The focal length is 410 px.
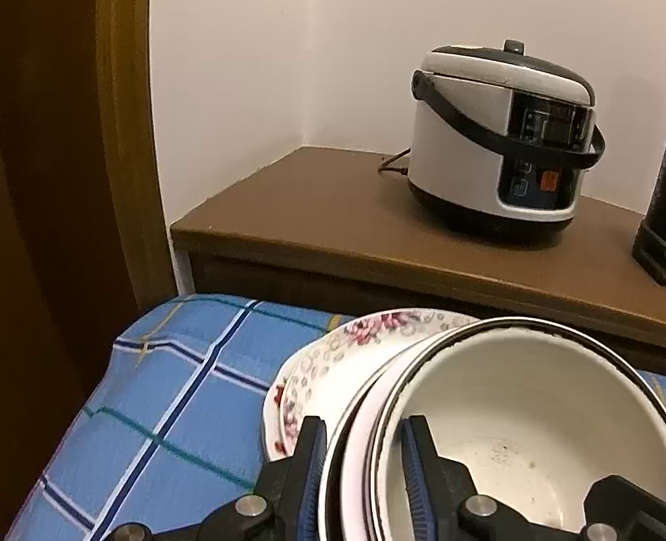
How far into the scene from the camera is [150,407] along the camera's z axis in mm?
262

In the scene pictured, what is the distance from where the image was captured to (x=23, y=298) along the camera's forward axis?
424 mm

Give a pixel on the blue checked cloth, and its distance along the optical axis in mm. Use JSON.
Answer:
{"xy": [160, 398], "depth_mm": 271}

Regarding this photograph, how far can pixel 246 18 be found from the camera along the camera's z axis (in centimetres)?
46.0

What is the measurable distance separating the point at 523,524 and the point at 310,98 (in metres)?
0.758

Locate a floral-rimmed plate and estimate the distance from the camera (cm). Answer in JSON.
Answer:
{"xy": [357, 332], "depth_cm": 29.1}

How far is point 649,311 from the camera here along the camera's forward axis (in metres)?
0.314

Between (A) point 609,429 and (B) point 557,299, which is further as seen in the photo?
(B) point 557,299

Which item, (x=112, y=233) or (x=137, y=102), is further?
(x=112, y=233)

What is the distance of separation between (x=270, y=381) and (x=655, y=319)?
367 millimetres

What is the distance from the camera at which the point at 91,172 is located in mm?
324

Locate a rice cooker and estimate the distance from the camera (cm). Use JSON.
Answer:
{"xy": [501, 154], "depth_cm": 35.3}

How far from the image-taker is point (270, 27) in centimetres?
52.3

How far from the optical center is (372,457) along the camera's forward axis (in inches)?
3.21

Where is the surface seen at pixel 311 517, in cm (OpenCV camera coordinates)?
(-0.5, 5.2, 7.5)

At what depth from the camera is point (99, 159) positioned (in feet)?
1.030

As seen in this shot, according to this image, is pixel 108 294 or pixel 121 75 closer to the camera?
pixel 121 75

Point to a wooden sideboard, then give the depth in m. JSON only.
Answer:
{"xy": [331, 213], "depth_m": 0.461}

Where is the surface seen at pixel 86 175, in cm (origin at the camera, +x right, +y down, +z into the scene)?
(-23.5, -9.7, 32.8)

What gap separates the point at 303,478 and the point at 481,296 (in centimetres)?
31.0

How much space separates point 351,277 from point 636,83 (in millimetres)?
622
